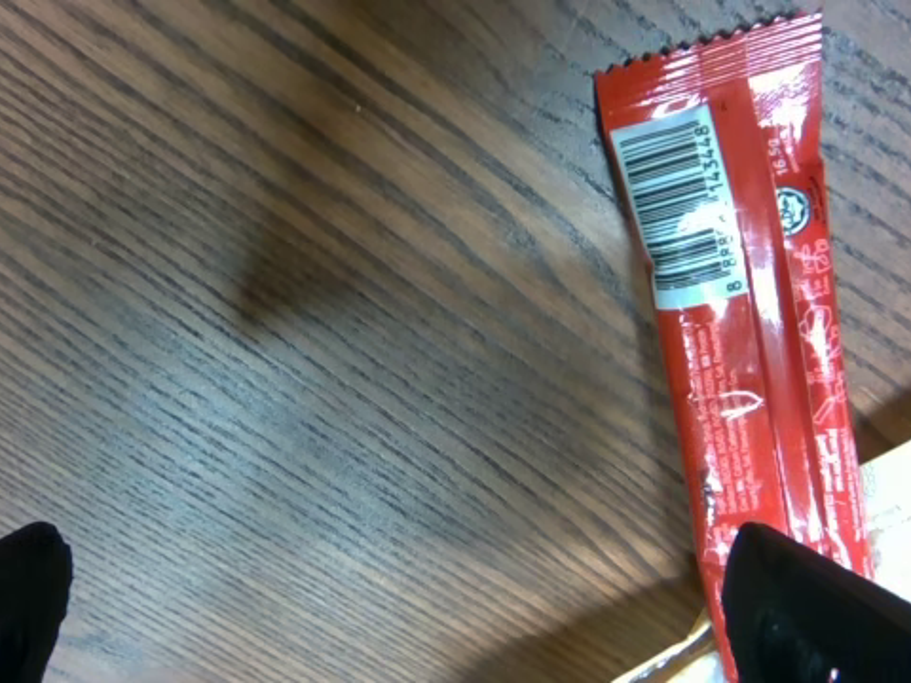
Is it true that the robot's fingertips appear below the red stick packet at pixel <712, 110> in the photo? yes
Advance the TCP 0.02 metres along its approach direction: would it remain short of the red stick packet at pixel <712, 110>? yes
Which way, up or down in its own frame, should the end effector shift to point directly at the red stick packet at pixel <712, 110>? up
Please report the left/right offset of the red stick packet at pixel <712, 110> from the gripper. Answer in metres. 0.055 metres right
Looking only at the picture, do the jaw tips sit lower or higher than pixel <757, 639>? higher
